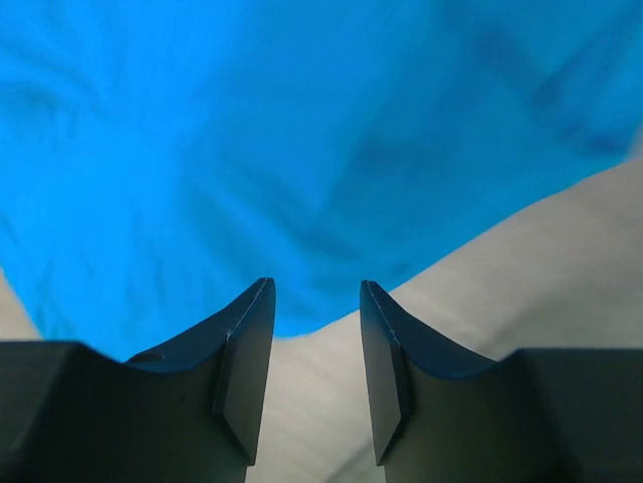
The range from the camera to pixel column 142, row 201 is 7.9 in.
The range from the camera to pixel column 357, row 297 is 7.9 in.
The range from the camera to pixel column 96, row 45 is 6.9 in.
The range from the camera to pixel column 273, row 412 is 9.5 in.
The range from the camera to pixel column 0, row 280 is 9.3 in.
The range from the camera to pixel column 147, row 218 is 8.0 in.
